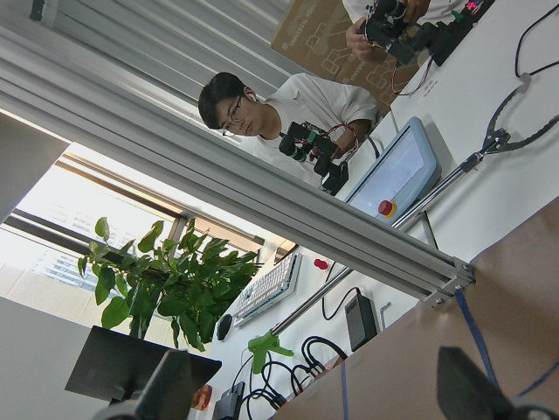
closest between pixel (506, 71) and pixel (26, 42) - Pixel (26, 42)
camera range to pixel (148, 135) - 377 millimeters
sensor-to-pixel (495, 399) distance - 110 millimeters
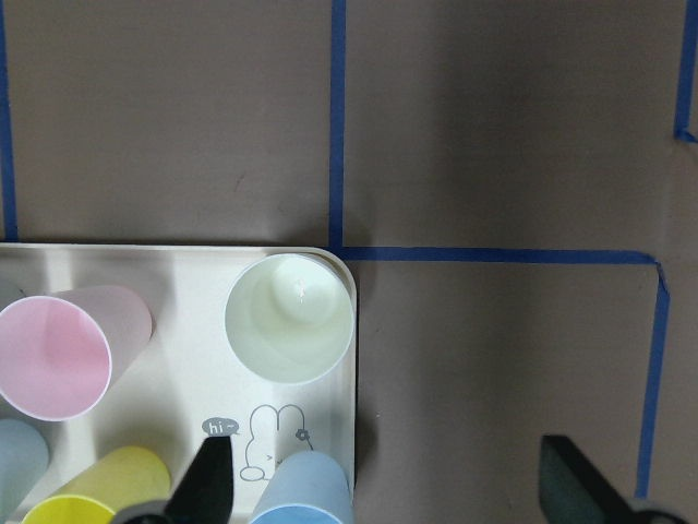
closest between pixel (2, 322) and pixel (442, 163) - Pixel (2, 322)
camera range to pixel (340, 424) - 387 millimeters
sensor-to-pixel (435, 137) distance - 354 millimeters
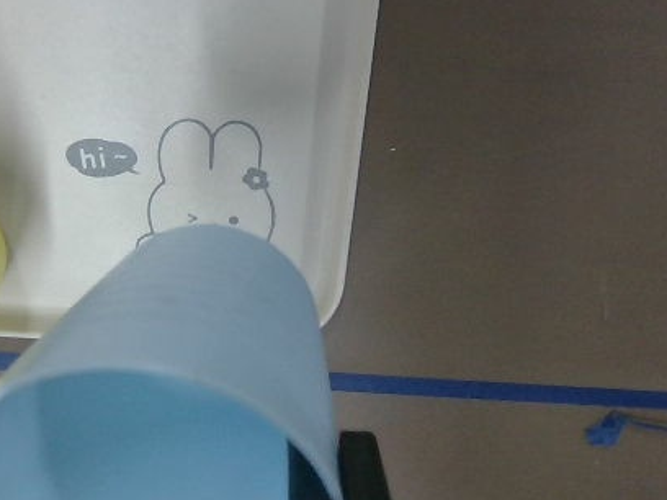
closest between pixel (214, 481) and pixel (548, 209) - Pixel (214, 481)
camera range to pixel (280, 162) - 310 millimeters
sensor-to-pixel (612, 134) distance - 316 millimeters
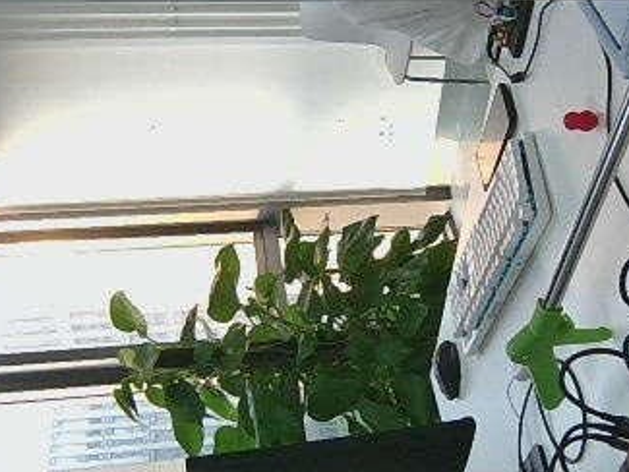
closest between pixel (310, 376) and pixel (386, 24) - Pixel (386, 24)
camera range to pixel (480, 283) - 1269 millimeters
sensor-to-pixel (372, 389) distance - 3033 millimeters
